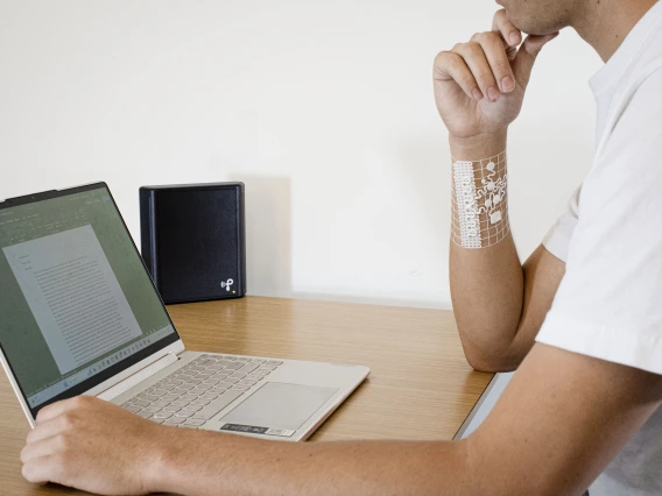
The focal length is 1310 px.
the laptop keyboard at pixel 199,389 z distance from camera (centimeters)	158
